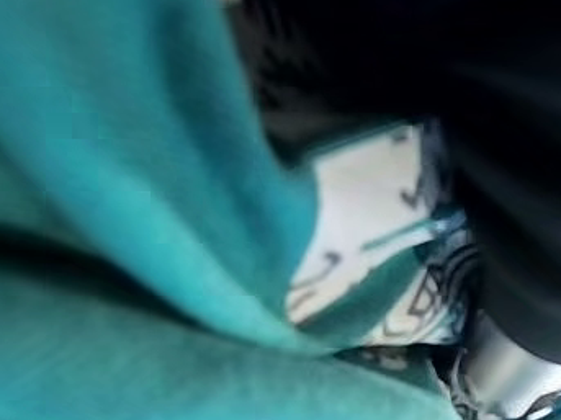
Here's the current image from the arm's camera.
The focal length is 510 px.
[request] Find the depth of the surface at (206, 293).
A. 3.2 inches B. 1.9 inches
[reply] A.
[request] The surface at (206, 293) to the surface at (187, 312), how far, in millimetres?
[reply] 4 millimetres
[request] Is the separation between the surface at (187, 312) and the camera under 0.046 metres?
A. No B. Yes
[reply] A.
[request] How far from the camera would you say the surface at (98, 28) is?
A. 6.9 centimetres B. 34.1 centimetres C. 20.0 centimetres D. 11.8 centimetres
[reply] A.
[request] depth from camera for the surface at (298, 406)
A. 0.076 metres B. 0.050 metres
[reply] A.
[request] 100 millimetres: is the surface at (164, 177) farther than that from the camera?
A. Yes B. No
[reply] B.
